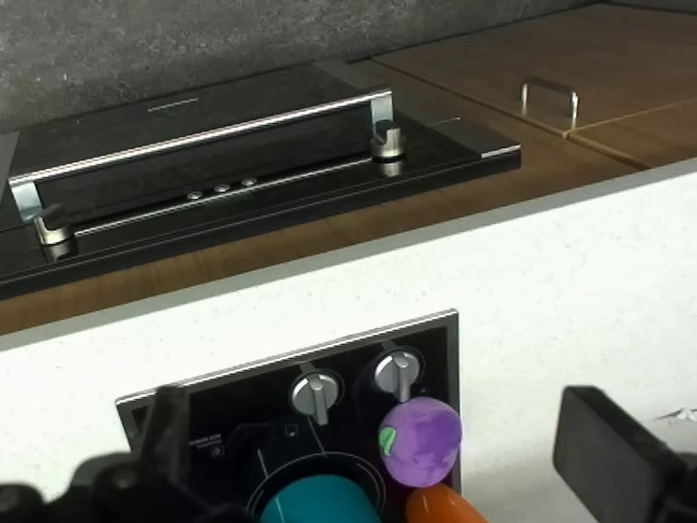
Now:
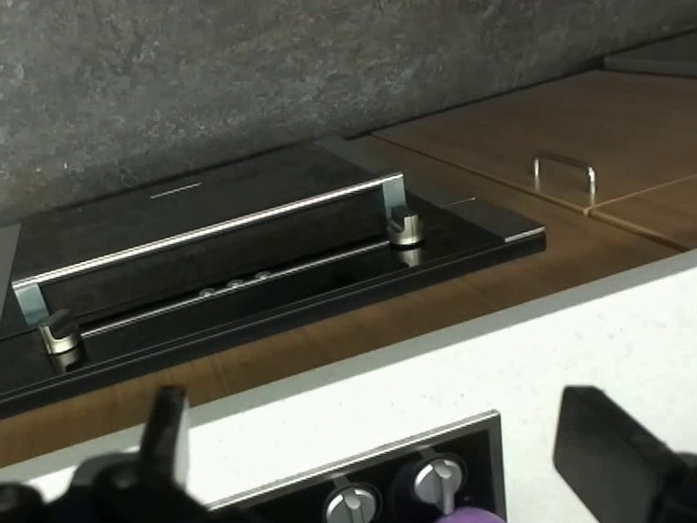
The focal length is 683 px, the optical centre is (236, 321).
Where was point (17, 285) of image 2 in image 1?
[14, 181]
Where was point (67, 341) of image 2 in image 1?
[60, 233]
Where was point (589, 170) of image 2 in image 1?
[573, 95]
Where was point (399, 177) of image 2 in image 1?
[388, 94]
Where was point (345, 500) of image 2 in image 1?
[309, 383]
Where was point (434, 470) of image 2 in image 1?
[393, 361]
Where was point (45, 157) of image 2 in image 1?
[45, 66]
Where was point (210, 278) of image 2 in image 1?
[200, 183]
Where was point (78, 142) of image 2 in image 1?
[79, 52]
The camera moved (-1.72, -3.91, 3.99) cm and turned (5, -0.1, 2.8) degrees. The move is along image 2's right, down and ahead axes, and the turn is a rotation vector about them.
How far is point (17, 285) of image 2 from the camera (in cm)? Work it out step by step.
Same point in image 1: (14, 181)
Lens distortion: small
With the camera's turn undone = (14, 181) rotated by (-5, 0.1, -2.8) degrees = (13, 253)
Shift in y = 253 − 285 = -32 px
Pixels from centre = 253 − 321 = -68 px
Depth = (focal length × move down − pixels from centre × move ahead) / shift = (683 × (-3.91) − (-68) × 3.99) / (-32) = (-2670.53 − (-271.32)) / (-32) = -2399.21 / (-32) = 75.0 cm
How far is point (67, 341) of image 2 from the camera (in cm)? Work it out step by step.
Same point in image 1: (60, 233)
Lens distortion: small
With the camera's turn undone = (60, 233) rotated by (-5, 0.1, -2.8) degrees = (60, 302)
Shift in y = 302 − 341 = -39 px
Pixels from centre = 302 − 321 = -19 px
Depth = (focal length × move down − pixels from centre × move ahead) / shift = (683 × (-3.91) − (-19) × 3.99) / (-39) = (-2670.53 − (-75.81)) / (-39) = -2594.72 / (-39) = 66.5 cm
